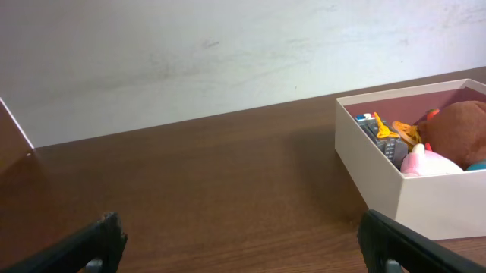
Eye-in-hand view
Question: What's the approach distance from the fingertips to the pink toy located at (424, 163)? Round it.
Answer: 7 in.

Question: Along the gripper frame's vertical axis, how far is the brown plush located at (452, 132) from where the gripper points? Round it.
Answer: 2 in down.

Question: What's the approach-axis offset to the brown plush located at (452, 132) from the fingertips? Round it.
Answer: 8 in.

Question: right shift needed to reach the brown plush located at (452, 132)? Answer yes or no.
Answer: Yes.

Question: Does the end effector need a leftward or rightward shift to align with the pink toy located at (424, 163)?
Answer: Right.

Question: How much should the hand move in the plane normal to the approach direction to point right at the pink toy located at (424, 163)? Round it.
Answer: 8 in right, then 3 in down.

